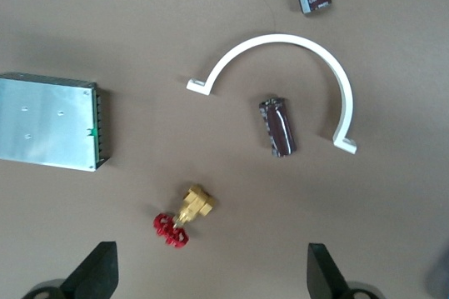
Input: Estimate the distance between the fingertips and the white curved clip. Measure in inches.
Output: 8.6 in
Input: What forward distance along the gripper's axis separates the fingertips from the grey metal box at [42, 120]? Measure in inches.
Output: 8.0 in
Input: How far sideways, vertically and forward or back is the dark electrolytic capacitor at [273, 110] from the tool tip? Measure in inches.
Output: right by 2.1 in; up by 3.0 in; forward by 7.4 in
